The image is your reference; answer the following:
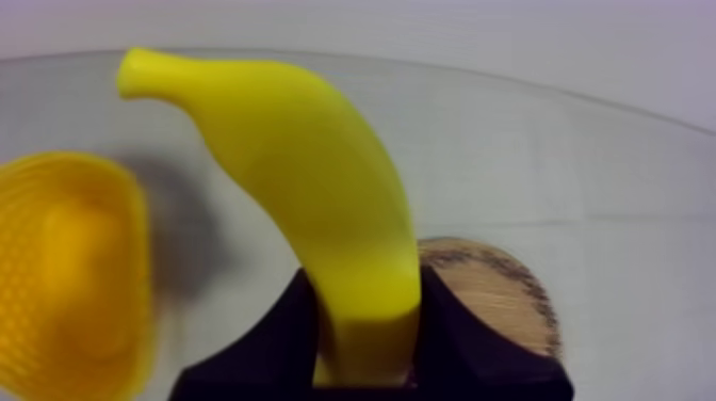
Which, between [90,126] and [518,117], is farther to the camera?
[518,117]

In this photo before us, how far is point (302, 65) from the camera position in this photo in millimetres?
499

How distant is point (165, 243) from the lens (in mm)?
416

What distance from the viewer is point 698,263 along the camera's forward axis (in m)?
0.592

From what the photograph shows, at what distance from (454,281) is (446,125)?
202 millimetres

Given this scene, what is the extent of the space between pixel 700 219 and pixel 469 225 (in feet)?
1.885

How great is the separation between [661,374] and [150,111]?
862 millimetres

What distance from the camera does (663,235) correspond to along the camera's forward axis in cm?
58.6

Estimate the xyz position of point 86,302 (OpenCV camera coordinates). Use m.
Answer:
(-0.294, 0.107, 0.367)

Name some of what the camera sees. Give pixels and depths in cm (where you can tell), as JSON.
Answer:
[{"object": "wooden board", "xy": [501, 300], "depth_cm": 48.1}, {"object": "yellow basket", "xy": [64, 267], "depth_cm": 37.1}, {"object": "yellow banana", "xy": [309, 203]}]

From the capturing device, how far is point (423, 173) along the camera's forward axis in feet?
1.655

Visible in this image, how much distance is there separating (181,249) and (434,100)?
14.35 inches

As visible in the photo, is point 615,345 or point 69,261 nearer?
point 69,261

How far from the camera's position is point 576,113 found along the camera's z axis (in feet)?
1.961

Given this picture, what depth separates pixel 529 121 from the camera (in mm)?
566

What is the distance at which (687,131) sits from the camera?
2.246 ft

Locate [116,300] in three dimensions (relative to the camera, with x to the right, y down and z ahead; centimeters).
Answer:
(-25.5, 10.2, 37.5)

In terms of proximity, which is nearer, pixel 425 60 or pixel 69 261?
pixel 69 261
